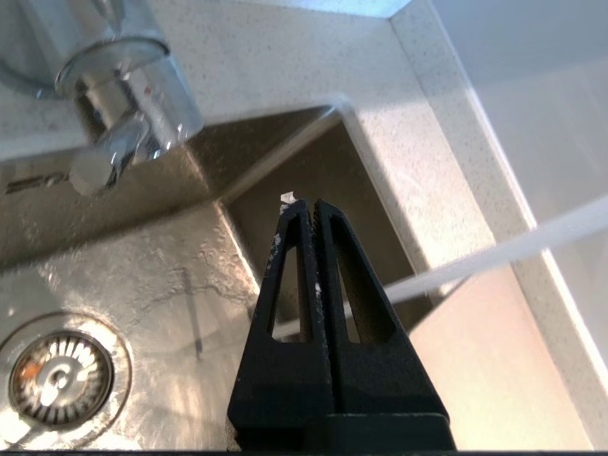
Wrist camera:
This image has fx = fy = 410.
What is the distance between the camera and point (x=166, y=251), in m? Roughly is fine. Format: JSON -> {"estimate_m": 0.49}
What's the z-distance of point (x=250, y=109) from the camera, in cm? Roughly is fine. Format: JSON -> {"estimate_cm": 35}
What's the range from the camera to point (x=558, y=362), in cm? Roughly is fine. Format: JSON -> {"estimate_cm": 53}
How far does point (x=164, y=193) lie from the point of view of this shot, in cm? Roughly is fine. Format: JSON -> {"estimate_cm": 43}
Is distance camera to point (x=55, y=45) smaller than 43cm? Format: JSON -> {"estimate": true}
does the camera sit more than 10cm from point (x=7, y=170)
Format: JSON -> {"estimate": true}
